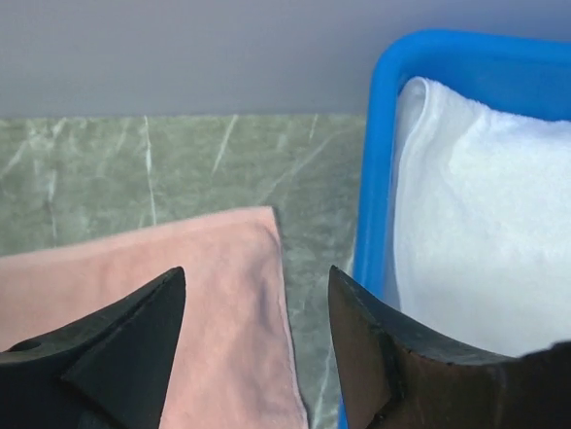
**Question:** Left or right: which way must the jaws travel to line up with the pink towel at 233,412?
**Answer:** left

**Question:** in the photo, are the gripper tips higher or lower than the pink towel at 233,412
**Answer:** higher

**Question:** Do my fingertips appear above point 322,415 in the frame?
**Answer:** yes

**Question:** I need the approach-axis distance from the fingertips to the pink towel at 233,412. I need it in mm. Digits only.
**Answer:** 9

